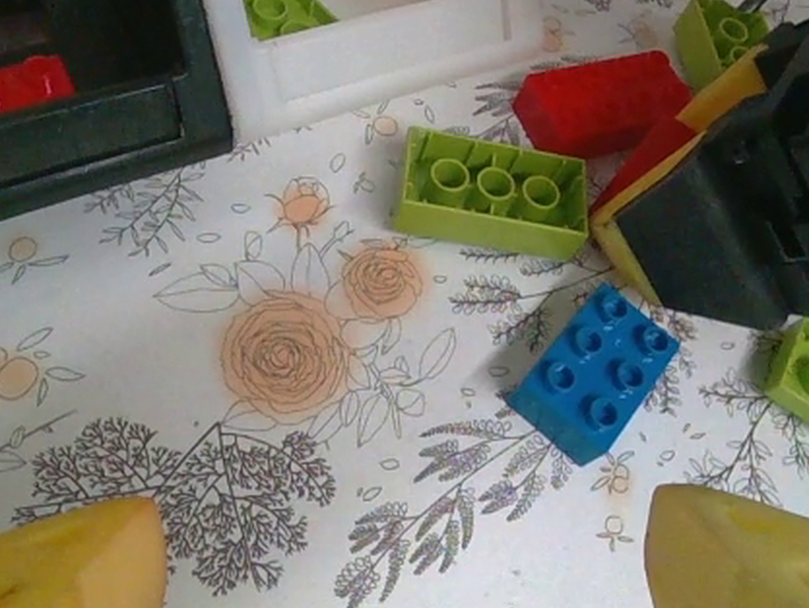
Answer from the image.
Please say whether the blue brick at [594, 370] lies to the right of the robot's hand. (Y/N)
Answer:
Y
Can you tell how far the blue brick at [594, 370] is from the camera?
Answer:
231 mm
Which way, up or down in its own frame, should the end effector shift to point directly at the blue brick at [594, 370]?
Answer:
down
